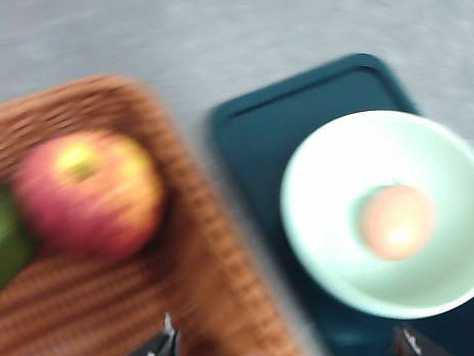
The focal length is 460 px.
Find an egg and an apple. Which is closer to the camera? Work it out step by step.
Egg: at (396, 225), depth ≈ 33.6 cm
Apple: at (87, 187), depth ≈ 24.1 cm
Comparison: 24.1 < 33.6
Answer: apple
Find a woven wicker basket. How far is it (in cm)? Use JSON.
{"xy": [71, 316], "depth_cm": 28.4}
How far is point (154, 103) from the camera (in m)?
0.28
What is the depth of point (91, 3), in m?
0.39
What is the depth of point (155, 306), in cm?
29.3
